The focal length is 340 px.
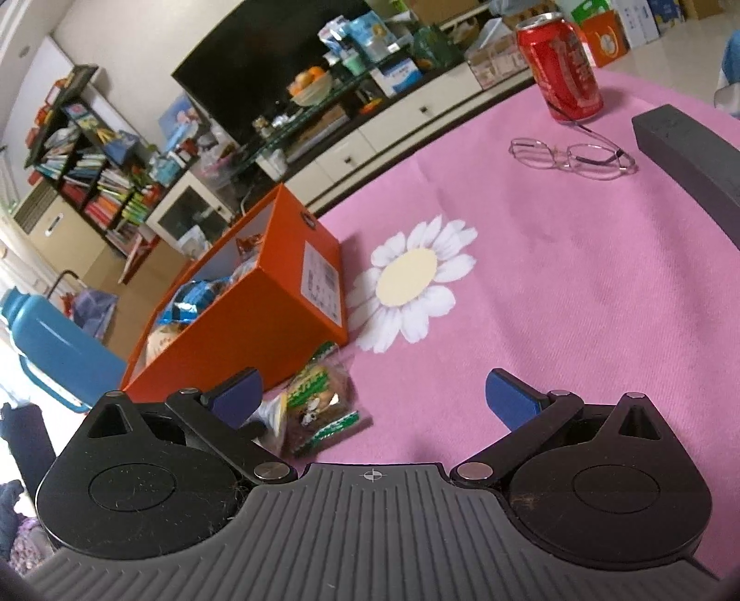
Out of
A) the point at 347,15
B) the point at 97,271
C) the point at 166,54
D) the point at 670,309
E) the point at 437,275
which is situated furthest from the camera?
the point at 97,271

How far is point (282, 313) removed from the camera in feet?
0.831

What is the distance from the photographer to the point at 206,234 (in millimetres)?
1799

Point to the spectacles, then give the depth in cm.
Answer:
(571, 155), 26.0 cm

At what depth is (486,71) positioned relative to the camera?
1.216m

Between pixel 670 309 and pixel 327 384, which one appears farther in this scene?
pixel 327 384

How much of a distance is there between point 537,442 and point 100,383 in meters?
0.676

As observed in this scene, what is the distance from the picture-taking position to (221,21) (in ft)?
3.968

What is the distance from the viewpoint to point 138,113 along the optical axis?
5.591 ft

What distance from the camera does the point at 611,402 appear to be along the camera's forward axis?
0.439 ft

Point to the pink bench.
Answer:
(555, 287)

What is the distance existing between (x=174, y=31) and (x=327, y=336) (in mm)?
2342

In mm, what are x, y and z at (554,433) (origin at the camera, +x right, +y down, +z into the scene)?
(40, 33, 67)

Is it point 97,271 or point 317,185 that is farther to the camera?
point 97,271

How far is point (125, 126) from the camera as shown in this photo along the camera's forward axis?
1.693 metres

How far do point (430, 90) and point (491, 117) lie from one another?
3.544ft

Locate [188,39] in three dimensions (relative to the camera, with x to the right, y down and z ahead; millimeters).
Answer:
(-1168, -1538, 1461)

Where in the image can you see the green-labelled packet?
[319,407]

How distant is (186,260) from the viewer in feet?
5.358

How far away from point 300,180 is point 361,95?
50.2cm
